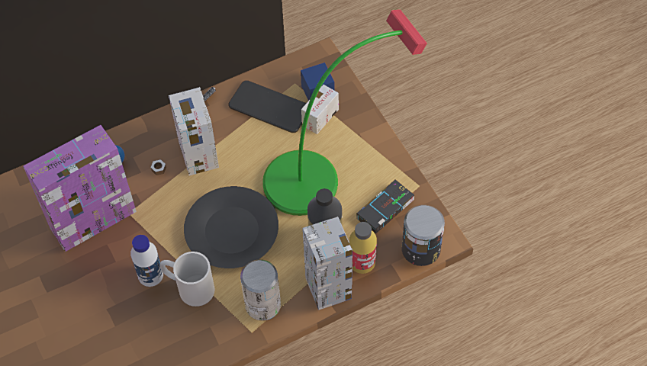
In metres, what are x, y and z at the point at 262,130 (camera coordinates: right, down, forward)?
(-0.125, -0.106, 2.332)

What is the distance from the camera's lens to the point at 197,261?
2.106 metres

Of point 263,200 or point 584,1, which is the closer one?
point 263,200

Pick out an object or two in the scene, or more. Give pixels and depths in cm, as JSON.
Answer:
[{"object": "plate", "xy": [231, 226], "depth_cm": 220.9}, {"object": "box", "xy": [194, 131], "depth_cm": 215.9}]

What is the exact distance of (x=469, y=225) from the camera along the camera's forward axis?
10.574 ft

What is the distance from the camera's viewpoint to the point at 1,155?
2671 mm

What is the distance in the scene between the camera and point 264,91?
2374 mm

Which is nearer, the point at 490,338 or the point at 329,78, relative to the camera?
the point at 329,78

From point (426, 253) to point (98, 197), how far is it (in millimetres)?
615

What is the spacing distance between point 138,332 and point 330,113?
1.942ft

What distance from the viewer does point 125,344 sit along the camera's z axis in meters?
2.089

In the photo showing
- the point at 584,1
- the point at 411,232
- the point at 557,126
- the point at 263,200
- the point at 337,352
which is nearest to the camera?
the point at 411,232

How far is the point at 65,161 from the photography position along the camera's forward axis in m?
2.031

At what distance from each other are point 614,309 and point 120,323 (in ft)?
4.948

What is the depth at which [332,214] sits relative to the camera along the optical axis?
208.2 centimetres

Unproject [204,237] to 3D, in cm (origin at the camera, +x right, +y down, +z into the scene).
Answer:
(-22.7, 10.4, 219.6)

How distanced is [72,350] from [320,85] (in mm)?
658

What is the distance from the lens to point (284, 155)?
227.8 cm
